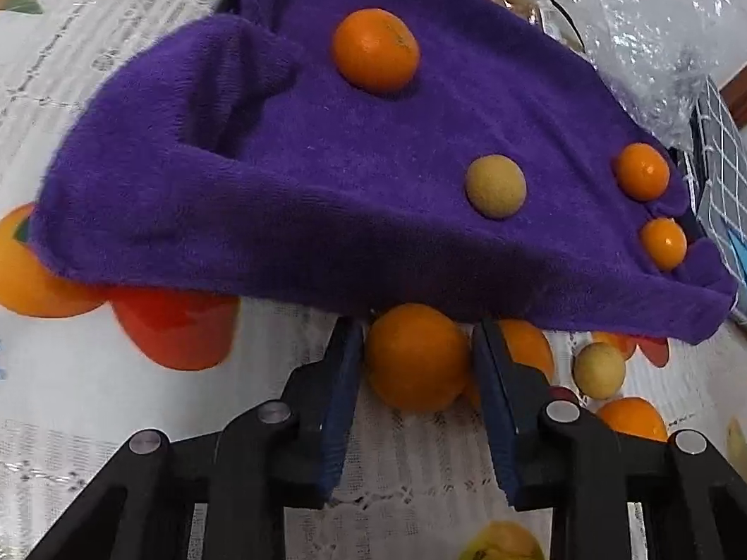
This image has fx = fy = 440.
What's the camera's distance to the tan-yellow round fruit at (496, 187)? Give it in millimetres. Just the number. 178
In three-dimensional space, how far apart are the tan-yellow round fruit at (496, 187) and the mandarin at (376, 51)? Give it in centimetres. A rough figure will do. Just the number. 8
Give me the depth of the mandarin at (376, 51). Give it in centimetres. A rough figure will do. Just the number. 18
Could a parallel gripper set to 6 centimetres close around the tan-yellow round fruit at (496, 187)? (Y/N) Y
